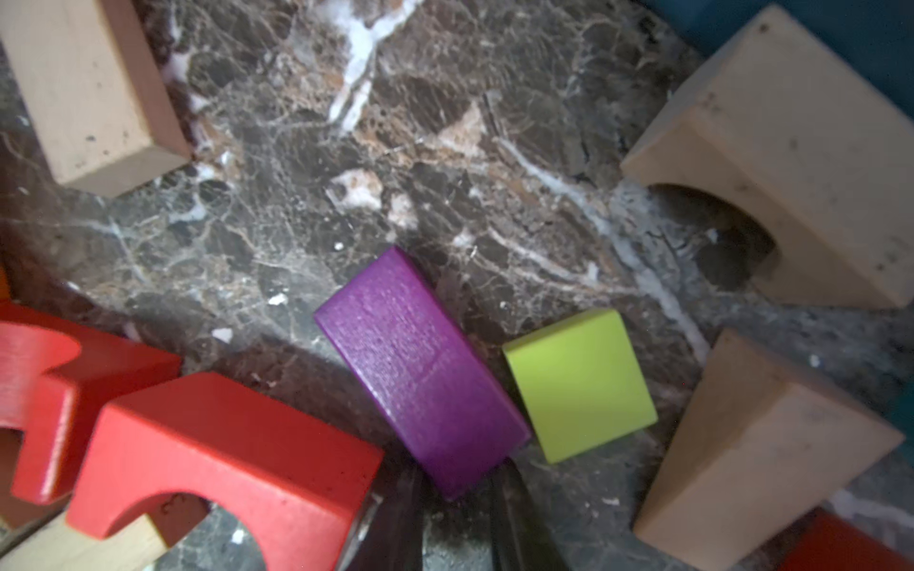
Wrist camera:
Say right or left: where are the gripper jaws relative to the tan block near column 776, row 438 in the photo? Answer: left
Which horizontal direction in the frame leads the tan block near column 776, row 438 to the dark purple wooden brick near column 455, row 419? Answer: left
